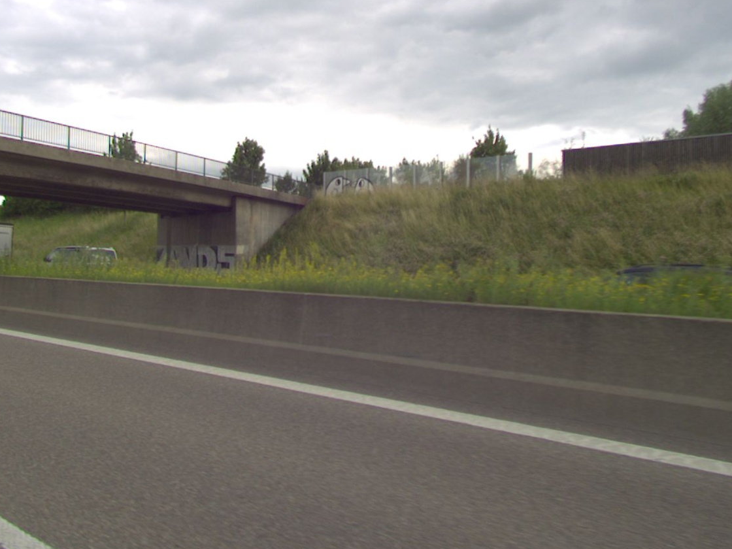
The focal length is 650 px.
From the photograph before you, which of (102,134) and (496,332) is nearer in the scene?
(496,332)

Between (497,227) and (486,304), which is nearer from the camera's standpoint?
(486,304)

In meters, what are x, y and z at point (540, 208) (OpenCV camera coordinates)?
(9.17, -3.46, 35.45)

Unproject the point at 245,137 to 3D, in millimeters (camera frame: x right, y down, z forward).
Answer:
(-13459, -14779, 70739)

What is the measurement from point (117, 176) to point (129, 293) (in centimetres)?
2552

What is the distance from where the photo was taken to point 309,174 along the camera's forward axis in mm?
76527

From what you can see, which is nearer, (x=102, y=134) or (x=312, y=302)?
(x=312, y=302)

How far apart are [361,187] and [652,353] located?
40.6 m

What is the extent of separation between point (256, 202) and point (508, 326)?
39.3 m

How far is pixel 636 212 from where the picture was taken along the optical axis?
3243 cm

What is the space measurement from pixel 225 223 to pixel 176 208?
169 inches

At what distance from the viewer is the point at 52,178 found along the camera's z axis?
29688mm

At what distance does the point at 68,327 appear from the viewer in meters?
10.9

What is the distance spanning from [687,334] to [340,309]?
11.6 ft

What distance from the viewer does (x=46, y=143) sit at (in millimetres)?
28293

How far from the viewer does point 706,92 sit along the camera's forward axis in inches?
1416

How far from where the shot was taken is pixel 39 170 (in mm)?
29066

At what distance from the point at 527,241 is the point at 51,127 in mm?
23373

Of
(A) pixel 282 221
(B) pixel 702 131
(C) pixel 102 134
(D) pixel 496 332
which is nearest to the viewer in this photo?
(D) pixel 496 332

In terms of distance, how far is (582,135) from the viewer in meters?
40.7

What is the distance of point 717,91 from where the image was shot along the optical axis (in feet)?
117

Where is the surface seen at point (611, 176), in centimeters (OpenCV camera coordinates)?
(1336, -529, 3696)

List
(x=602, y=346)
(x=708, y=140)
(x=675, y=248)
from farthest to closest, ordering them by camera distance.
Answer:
(x=708, y=140), (x=675, y=248), (x=602, y=346)
